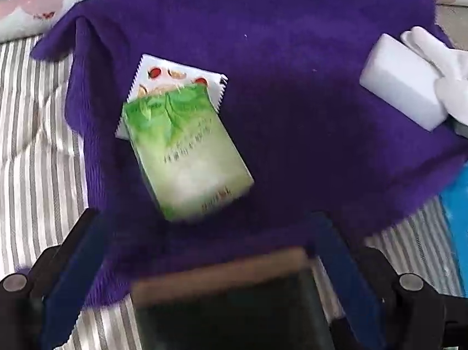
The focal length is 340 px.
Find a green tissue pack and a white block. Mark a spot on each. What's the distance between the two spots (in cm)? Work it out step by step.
Green tissue pack: at (191, 156), depth ≈ 18.5 cm
White block: at (399, 85), depth ≈ 24.2 cm
Gap in the image plane ≈ 17.0 cm
Depth gap = 24.2 - 18.5 = 5.7 cm
Straight-line distance = sqrt(gap in the image plane^2 + depth gap^2) = sqrt(17.0^2 + 5.7^2) = 17.9 cm
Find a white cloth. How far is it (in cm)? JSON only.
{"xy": [466, 85], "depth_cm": 21.1}
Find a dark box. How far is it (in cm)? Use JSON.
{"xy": [235, 338], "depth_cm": 11.3}
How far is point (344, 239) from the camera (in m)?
0.091
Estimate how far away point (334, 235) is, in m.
0.096
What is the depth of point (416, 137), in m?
0.247
